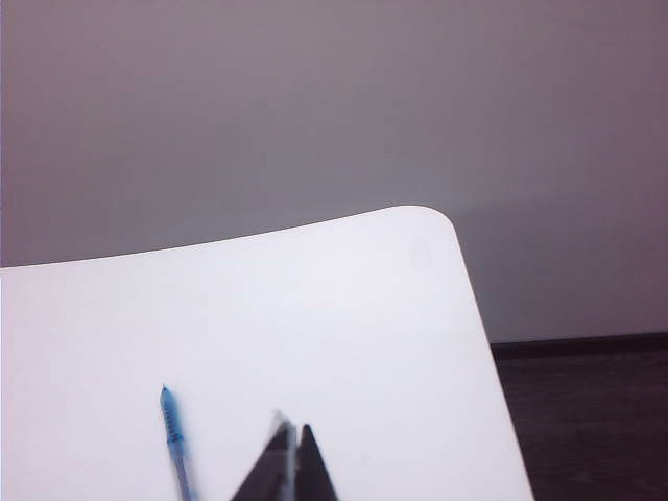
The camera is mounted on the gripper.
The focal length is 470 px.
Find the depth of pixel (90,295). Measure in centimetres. around 45.4 cm
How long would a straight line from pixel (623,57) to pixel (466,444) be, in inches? around 26.0 in
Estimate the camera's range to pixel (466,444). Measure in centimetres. around 28.3 cm
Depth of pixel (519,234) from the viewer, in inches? around 35.7 in
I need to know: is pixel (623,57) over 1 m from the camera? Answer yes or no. no
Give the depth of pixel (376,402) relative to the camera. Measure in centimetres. around 31.5 cm
